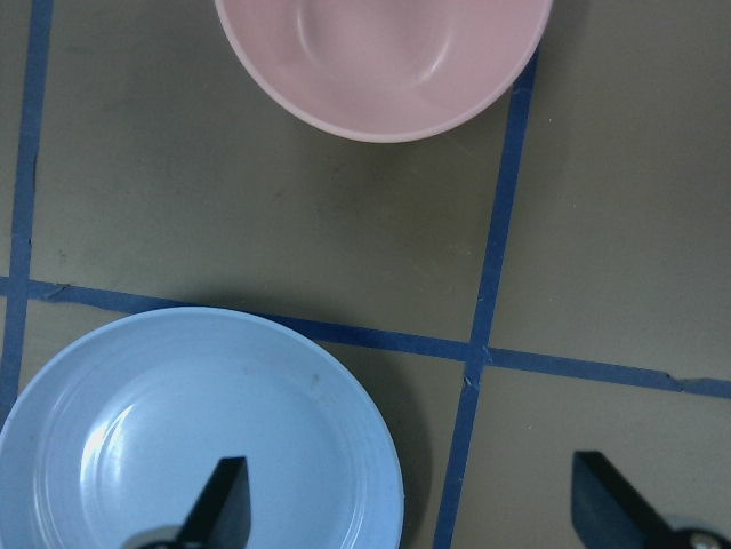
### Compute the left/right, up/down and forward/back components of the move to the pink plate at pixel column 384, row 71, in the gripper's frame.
0.004 m to the left, 0.143 m up, 0.110 m forward

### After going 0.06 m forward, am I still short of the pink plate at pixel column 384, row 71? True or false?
True

